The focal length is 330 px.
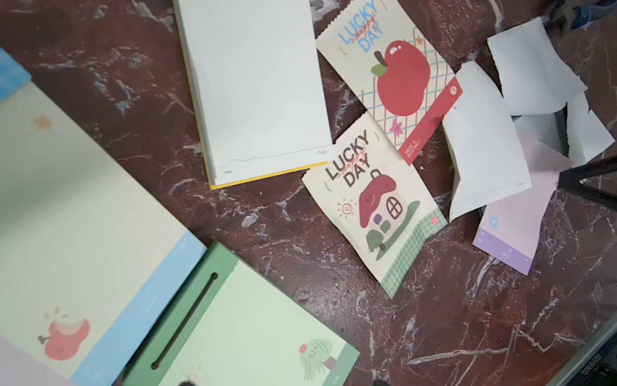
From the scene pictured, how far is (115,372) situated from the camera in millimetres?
163

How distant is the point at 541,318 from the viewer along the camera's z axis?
0.406 m

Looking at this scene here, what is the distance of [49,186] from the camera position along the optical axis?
159mm

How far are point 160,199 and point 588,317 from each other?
543 mm

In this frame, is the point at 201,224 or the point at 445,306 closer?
the point at 201,224

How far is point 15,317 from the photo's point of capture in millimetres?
141

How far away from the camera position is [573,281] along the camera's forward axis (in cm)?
43.8

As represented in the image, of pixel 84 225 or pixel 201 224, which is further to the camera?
pixel 201 224

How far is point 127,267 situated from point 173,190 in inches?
2.11

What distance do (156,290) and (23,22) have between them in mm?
154

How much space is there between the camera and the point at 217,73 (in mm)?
206

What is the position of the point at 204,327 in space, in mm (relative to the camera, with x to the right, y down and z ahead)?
(-66, 79, 201)

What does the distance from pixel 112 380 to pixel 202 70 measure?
0.171 m

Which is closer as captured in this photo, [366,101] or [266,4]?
[266,4]

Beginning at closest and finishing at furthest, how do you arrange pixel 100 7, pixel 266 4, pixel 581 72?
1. pixel 100 7
2. pixel 266 4
3. pixel 581 72

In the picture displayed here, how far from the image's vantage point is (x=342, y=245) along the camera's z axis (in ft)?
0.883

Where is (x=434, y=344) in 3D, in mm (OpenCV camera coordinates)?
(118, 135, 321)

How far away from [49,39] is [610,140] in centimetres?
58.6

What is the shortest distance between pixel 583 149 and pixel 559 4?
0.498ft

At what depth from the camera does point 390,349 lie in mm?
295

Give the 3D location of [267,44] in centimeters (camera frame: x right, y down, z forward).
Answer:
(-2.9, -9.3, 22.5)

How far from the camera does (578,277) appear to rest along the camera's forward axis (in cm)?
44.4

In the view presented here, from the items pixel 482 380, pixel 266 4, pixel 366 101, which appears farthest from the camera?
pixel 482 380
